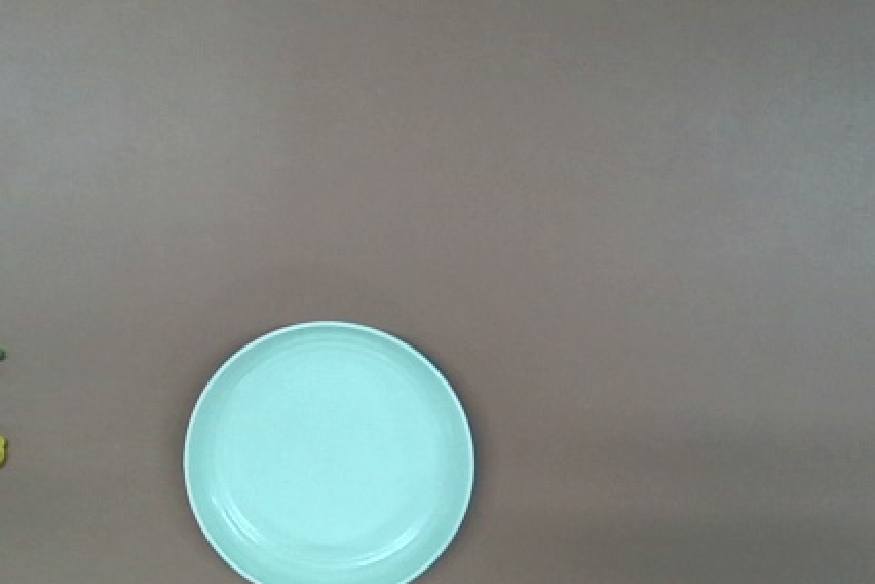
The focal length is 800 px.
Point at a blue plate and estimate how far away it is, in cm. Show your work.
Position in the image: (327, 449)
Edge pixels: (185, 462), (473, 462)
Apparent size = 473 - 185 = 288 px
Physical size: about 19.7 cm
Distance = focal length * physical size / apparent size = 800 * 19.7 / 288 = 54.7 cm
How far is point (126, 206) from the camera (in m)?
0.552
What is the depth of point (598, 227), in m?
0.541
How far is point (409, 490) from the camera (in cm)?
56.2
